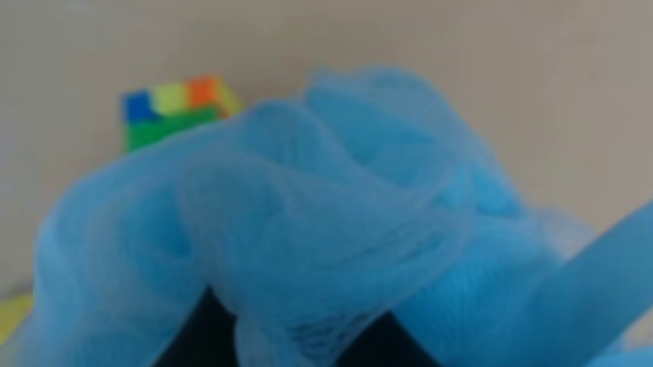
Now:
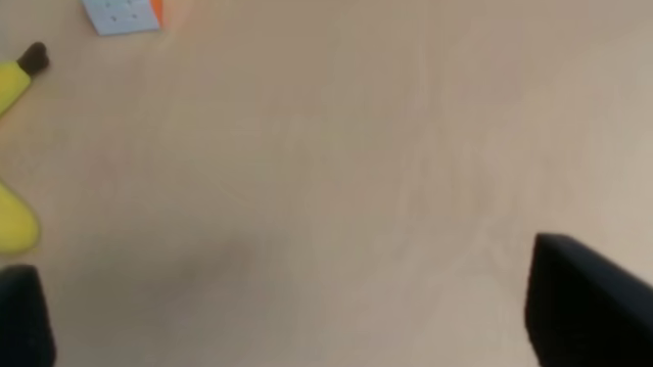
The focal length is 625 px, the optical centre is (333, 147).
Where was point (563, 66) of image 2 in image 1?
out of view
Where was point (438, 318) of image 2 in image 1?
out of view
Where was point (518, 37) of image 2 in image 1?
out of view
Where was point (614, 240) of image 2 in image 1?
out of view
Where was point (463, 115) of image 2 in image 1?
out of view
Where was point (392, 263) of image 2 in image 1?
out of view
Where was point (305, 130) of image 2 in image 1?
out of view
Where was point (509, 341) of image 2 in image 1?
out of view
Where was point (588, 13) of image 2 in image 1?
out of view
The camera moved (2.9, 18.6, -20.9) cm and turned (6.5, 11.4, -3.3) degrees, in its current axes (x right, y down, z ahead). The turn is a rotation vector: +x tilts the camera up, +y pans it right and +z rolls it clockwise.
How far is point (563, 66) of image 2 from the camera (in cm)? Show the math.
Same point in image 1: out of view, so can't triangulate
Depth by eye ~ 52.8 cm
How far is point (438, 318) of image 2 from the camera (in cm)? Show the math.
Same point in image 1: out of view, so can't triangulate
Depth by eye ~ 42.4 cm
